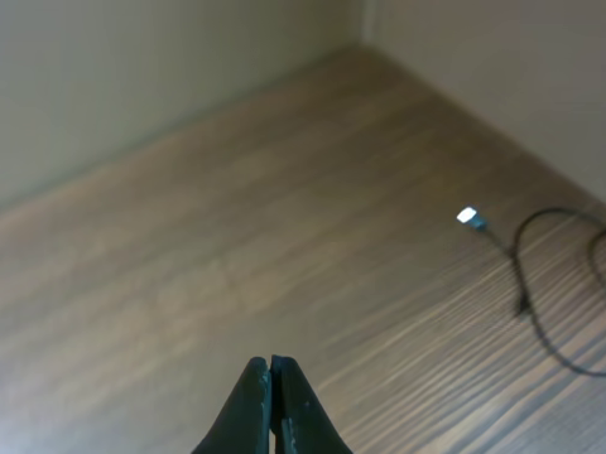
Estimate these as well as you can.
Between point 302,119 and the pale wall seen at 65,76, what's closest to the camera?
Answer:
pale wall seen at 65,76
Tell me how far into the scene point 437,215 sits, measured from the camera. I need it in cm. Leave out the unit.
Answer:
58.5
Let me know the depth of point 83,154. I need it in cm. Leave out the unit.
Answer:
66.5
